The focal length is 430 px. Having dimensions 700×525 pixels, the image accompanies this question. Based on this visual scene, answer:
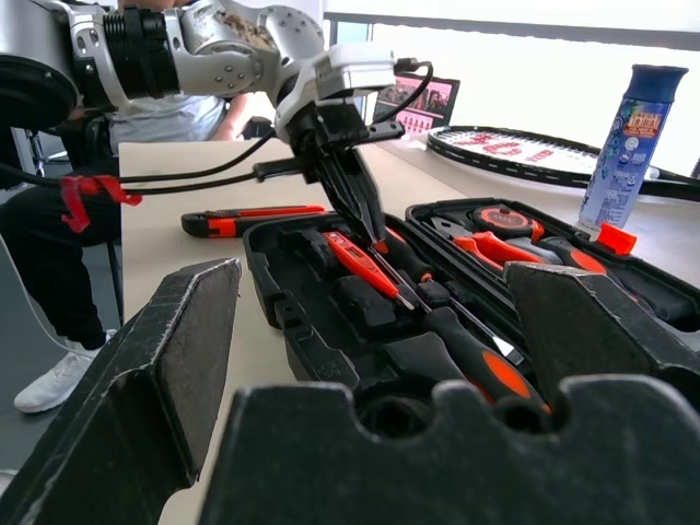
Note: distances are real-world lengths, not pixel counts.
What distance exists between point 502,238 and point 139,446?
353 mm

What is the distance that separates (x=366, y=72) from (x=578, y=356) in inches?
8.52

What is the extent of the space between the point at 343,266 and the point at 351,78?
129mm

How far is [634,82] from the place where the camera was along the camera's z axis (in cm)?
39.2

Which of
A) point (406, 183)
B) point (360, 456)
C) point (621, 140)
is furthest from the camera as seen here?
point (406, 183)

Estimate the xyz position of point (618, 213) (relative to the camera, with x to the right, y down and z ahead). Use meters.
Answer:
(0.281, -0.043, 0.440)

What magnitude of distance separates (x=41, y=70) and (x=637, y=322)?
0.326 metres

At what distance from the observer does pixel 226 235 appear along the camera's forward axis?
1.220 feet

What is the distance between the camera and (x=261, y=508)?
40 mm

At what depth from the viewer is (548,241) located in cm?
35.5

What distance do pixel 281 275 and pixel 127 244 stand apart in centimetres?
14.4

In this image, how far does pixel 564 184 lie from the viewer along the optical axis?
0.527m

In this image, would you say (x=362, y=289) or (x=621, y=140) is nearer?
(x=362, y=289)

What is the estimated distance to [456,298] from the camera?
28.3cm

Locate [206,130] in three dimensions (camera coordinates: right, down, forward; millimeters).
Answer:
(-390, -355, 1221)

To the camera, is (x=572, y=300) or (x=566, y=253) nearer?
(x=572, y=300)

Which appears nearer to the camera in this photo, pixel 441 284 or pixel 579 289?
pixel 579 289

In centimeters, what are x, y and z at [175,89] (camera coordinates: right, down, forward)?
(-12.1, -12.0, 31.0)

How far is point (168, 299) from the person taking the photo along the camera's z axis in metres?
0.071

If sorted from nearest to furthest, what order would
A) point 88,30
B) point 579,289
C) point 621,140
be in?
point 579,289 → point 88,30 → point 621,140

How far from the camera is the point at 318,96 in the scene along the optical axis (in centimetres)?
27.3

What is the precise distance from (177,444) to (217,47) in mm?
291

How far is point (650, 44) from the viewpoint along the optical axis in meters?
0.671
